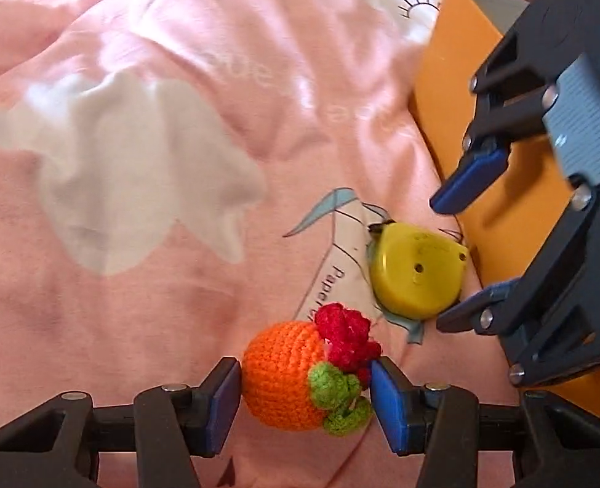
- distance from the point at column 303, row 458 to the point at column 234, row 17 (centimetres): 26.0
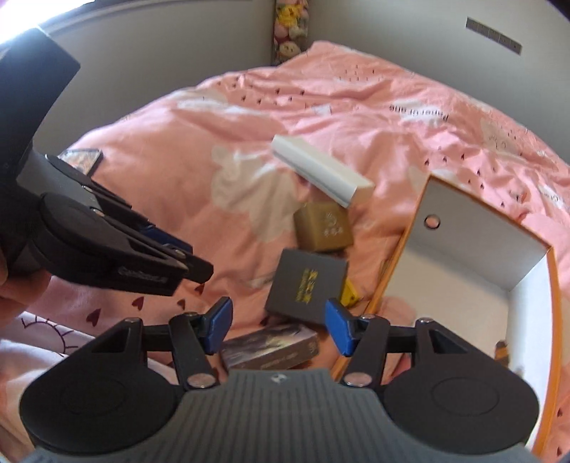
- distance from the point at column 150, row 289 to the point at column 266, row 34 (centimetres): 222.0
